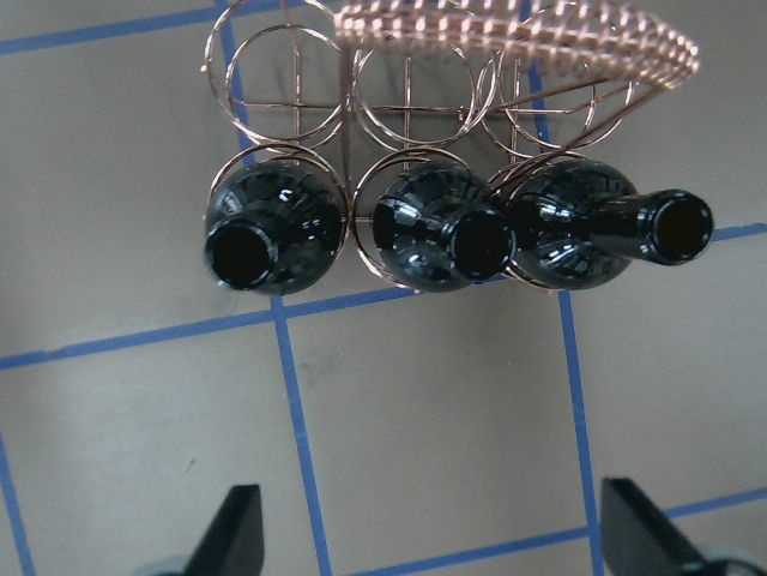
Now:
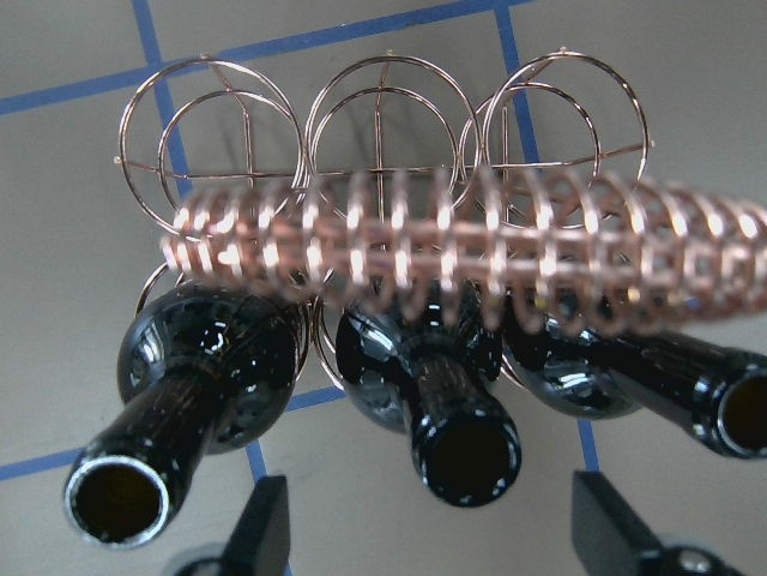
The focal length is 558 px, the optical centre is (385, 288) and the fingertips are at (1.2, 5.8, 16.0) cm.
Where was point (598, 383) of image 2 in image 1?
[580, 250]
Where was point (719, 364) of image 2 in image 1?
[652, 199]
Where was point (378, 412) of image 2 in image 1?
[407, 270]
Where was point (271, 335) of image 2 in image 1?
[325, 208]
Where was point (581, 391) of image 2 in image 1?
[567, 262]
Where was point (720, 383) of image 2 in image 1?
[653, 210]
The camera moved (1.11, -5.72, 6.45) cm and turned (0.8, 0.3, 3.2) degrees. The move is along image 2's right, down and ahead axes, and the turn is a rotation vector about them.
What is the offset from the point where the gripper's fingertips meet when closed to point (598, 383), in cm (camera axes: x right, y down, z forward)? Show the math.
Match in image 1: (580, 250)
Lens distortion: small
Without the rotation = (580, 250) rotated by (-0.8, -0.3, -3.2) degrees = (574, 247)
Shift in y = 247 - 383 = -136 px
Pixels from centre = 247 - 288 = -41 px
Depth = (focal length × move down - pixels from centre × move ahead) / shift = (558 × (-5.72) - (-41) × 6.45) / (-136) = (-3191.76 - (-264.45)) / (-136) = -2927.31 / (-136) = 21.5 cm
Right of the camera = (x - centre x) × depth / focal length = (598 - 385) × 21.5 / 558 = 8.2 cm
Down from the camera = (y - centre y) × depth / focal length = (383 - 288) × 21.5 / 558 = 3.7 cm
From the fingertips = (right, down, depth) - fingertips = (8.2, 3.7, 21.5) - (1.2, 5.8, 16.0) = (7.0, -2.1, 5.5) cm
Between the fingers? no
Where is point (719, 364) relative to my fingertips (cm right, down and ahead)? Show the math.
Match in image 1: (652, 199)
Lens distortion: small
Without the rotation = (652, 199) rotated by (-0.8, -0.3, -3.2) degrees = (643, 193)
Shift in y = 193 - 364 = -171 px
Pixels from centre = 193 - 288 = -95 px
Depth = (focal length × move down - pixels from centre × move ahead) / shift = (558 × (-5.72) - (-95) × 6.45) / (-171) = (-3191.76 - (-612.75)) / (-171) = -2579.01 / (-171) = 15.1 cm
Right of the camera = (x - centre x) × depth / focal length = (719 - 385) × 15.1 / 558 = 9.0 cm
Down from the camera = (y - centre y) × depth / focal length = (364 - 288) × 15.1 / 558 = 2.1 cm
From the fingertips = (right, down, depth) - fingertips = (9.0, 2.1, 15.1) - (1.2, 5.8, 16.0) = (7.8, -3.7, -0.9) cm
Between the fingers? no
